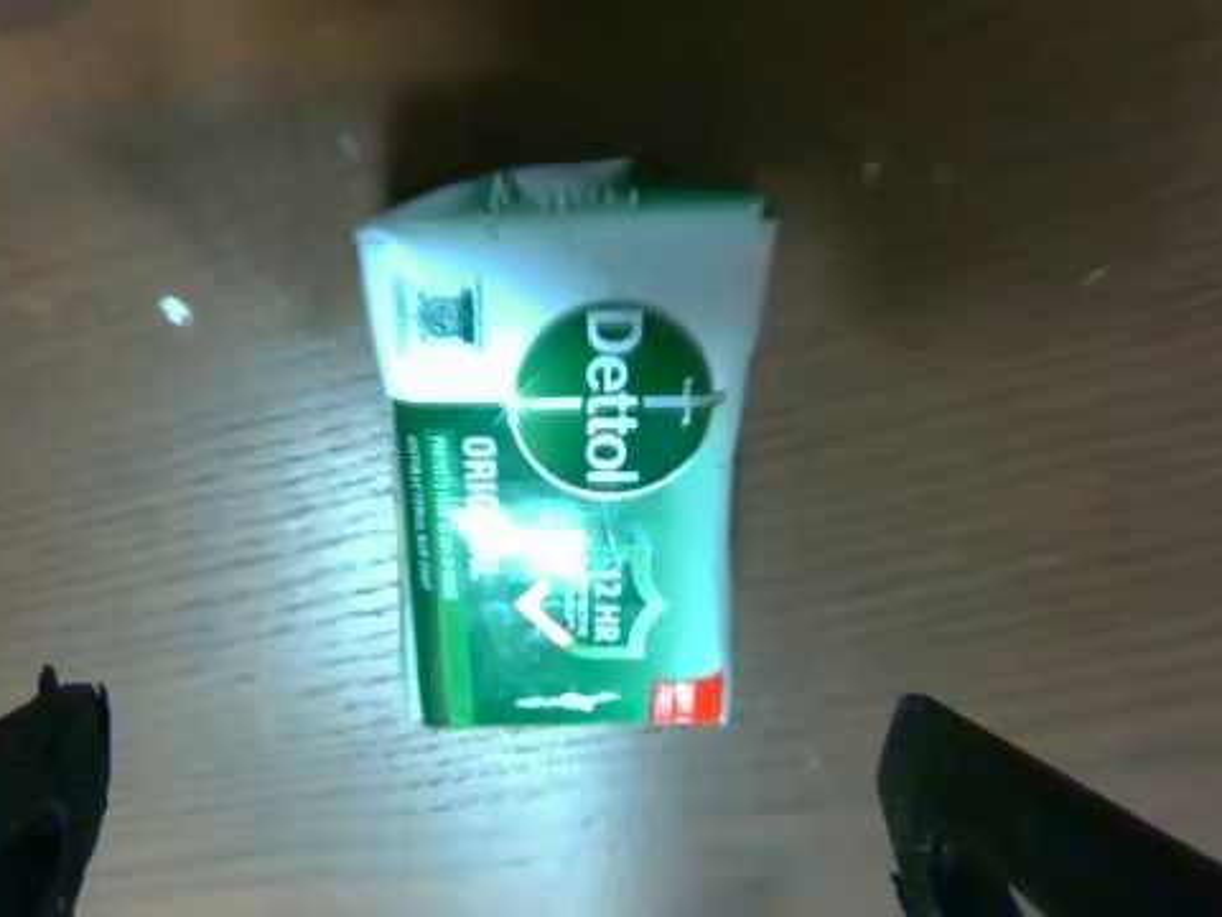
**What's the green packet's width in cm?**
4.8 centimetres.

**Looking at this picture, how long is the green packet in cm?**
8.6 centimetres.

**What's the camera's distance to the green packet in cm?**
10.7 centimetres.

